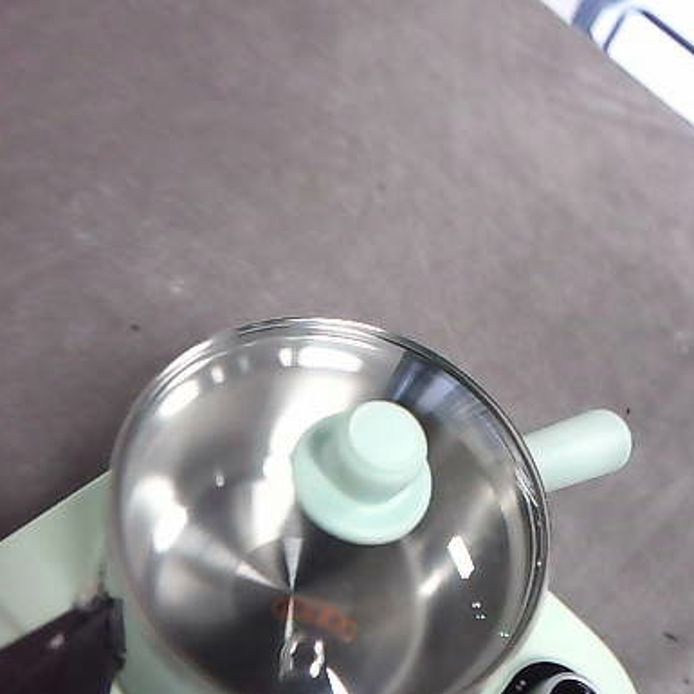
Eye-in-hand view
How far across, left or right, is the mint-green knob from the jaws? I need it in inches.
left by 0.8
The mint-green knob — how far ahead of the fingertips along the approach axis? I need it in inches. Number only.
5.1
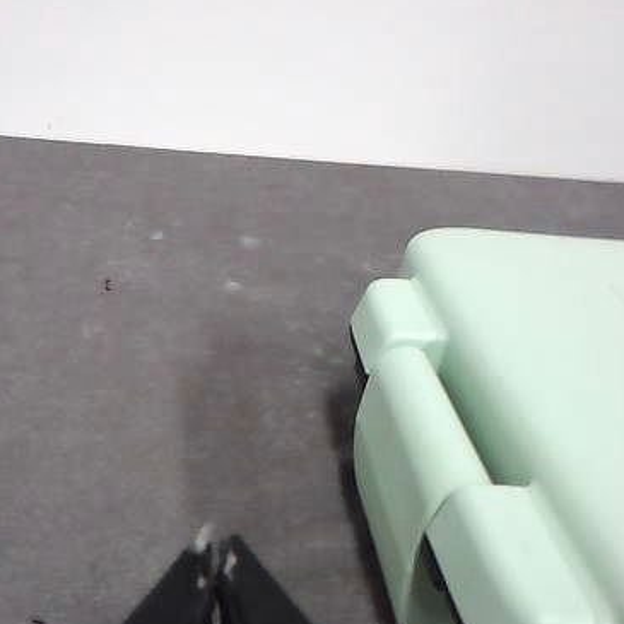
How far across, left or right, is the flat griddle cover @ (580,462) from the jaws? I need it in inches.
right by 3.7
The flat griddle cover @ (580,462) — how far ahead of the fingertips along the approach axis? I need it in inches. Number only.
3.1
